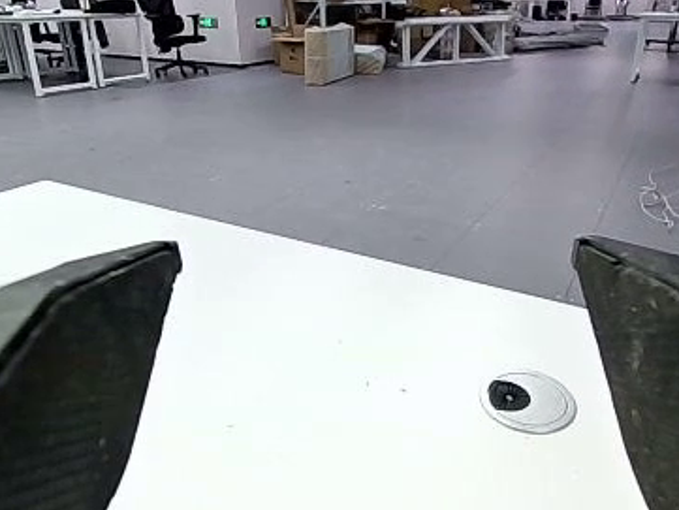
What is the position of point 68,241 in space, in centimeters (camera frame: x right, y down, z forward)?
(-28.2, -1.5, 60.9)

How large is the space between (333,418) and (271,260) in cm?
22.6

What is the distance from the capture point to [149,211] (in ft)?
2.236

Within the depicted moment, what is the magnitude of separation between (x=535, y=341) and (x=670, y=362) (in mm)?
365

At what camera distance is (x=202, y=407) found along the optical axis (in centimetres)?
36.9

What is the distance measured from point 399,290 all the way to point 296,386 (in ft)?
0.476

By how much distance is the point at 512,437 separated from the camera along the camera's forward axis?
1.093 feet

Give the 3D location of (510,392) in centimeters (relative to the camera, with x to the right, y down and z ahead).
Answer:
(11.1, 8.8, 36.9)

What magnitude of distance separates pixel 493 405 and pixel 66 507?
32.3 centimetres

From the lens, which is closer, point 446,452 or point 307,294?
point 446,452

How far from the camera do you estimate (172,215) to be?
0.667 metres

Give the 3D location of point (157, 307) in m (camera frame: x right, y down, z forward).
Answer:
(-0.029, 0.008, 0.095)

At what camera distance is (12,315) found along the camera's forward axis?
6.7cm

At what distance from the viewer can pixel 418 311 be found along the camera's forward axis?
460 mm

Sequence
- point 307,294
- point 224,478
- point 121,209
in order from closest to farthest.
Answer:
point 224,478
point 307,294
point 121,209

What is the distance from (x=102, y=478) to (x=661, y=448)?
72 mm

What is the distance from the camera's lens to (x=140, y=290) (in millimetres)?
88

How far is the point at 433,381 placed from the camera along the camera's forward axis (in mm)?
382

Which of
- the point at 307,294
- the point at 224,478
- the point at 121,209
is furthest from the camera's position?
the point at 121,209

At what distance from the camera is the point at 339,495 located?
0.304 meters

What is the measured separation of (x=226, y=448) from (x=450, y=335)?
0.595 feet
